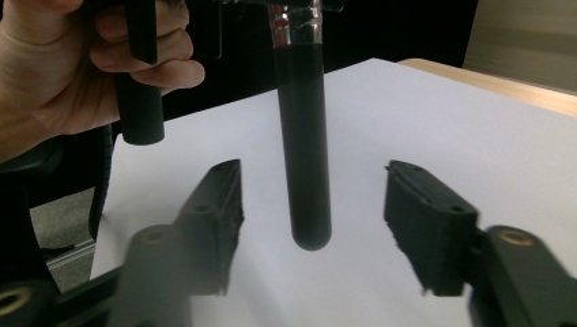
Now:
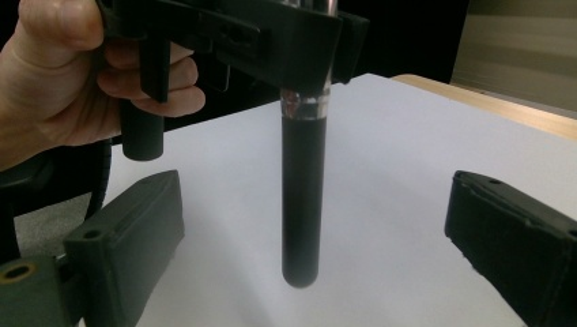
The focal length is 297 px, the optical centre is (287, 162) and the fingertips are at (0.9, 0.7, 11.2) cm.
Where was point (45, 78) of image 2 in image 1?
[36, 55]
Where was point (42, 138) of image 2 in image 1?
[39, 126]
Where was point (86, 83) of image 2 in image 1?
[80, 63]
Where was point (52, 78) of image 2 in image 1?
[43, 55]
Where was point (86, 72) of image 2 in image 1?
[79, 50]
